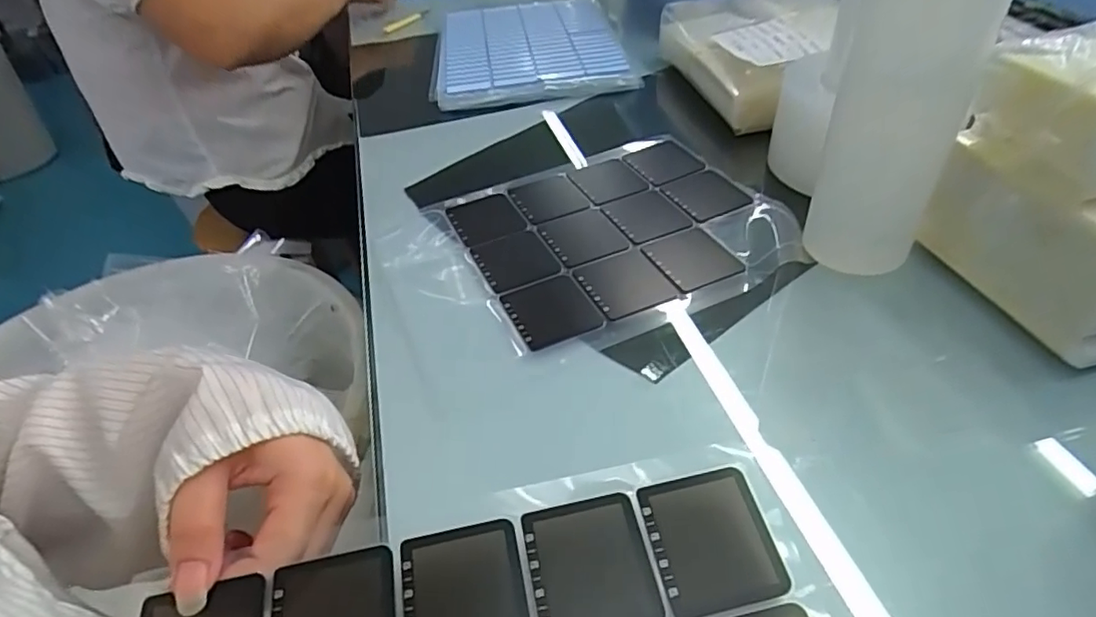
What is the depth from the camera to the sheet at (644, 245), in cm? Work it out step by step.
Edge pixels: (487, 288), (774, 199)
Actual size parallel to the image plane ≈ 21.8 cm
Apparent size = √((774 − 487)² + (288 − 199)²) = 300 px
Focal length ≈ 600 px
Depth = focal length × actual size ÷ apparent size = 600 × 21.8 ÷ 300 = 43.6 cm
